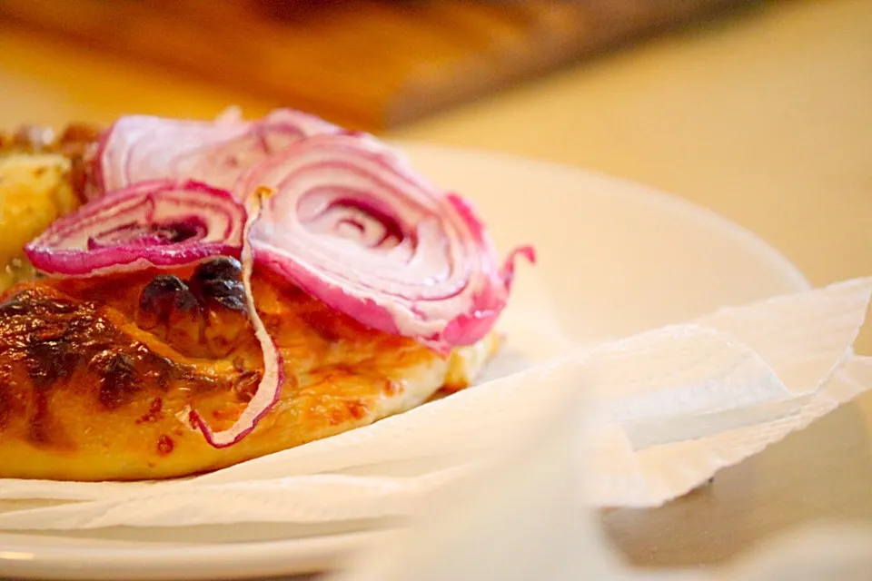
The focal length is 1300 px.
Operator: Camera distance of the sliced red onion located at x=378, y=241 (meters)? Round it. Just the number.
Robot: 0.25
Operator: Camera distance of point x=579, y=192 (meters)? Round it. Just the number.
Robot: 0.32
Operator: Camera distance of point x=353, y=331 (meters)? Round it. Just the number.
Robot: 0.24
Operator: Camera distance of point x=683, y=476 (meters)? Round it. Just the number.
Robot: 0.21
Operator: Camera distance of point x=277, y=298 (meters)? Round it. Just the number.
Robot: 0.24
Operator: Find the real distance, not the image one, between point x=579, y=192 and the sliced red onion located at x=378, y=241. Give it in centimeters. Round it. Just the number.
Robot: 9
